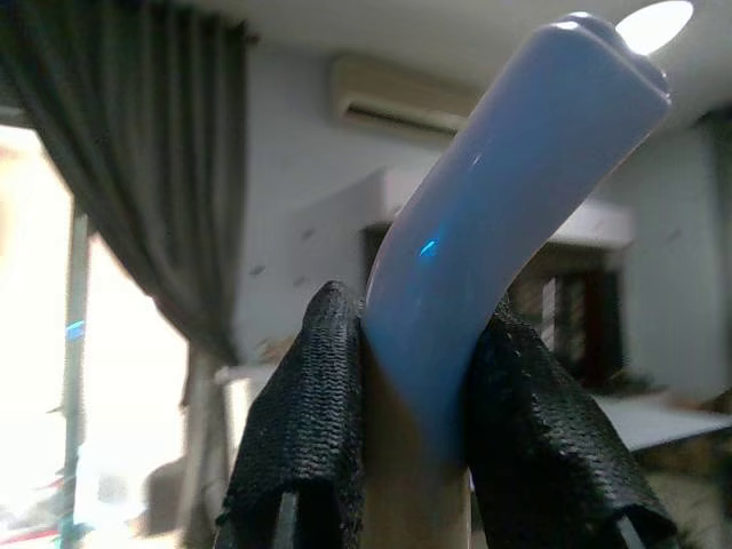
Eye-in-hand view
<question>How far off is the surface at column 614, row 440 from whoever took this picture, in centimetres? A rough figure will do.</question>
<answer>6 cm</answer>
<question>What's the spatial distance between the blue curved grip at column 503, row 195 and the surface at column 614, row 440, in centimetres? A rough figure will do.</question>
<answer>4 cm</answer>
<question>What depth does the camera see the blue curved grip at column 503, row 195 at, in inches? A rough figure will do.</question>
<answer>3 in</answer>
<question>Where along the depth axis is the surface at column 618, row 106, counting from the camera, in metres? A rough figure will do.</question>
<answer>0.07 m</answer>
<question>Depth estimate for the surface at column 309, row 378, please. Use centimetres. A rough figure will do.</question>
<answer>7 cm</answer>
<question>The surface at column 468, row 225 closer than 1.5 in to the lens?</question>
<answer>No</answer>
